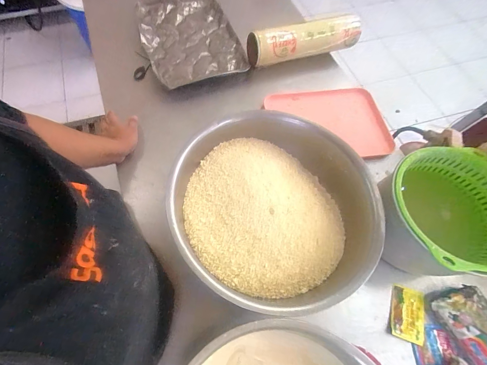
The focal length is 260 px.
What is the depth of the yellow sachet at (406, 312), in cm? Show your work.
Edge pixels: (409, 287), (407, 342)
Actual size ≈ 10.6 cm
Size in the image = √((409 − 407)² + (342 − 287)²) = 55 px
Depth = focal length × actual size / size in the image = 260 × 10.6 / 55 = 50.1 cm
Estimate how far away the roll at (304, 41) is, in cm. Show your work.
Edge pixels: (246, 52), (361, 28)
Actual size ≈ 33.8 cm
Size in the image = √((361 − 246)² + (52 − 28)²) = 117 px
Depth = focal length × actual size / size in the image = 260 × 33.8 / 117 = 75.1 cm
